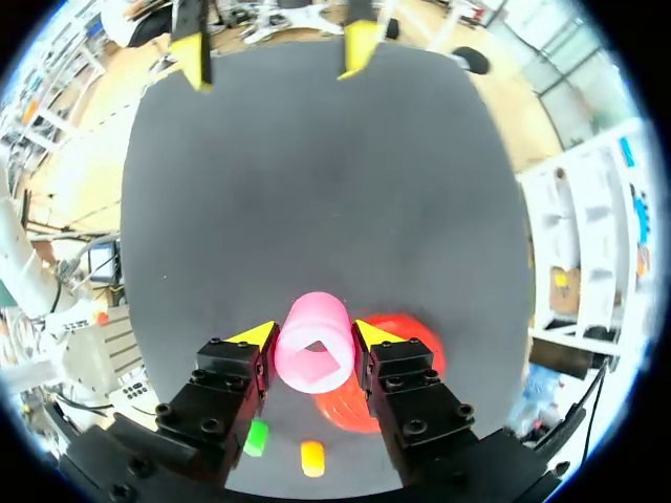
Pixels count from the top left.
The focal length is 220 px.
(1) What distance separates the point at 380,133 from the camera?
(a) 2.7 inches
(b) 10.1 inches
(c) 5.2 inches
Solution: b
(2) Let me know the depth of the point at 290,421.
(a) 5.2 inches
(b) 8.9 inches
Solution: b
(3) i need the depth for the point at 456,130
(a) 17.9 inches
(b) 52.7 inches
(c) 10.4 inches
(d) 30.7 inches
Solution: c
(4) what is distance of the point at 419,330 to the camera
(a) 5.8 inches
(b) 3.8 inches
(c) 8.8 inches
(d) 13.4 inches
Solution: c
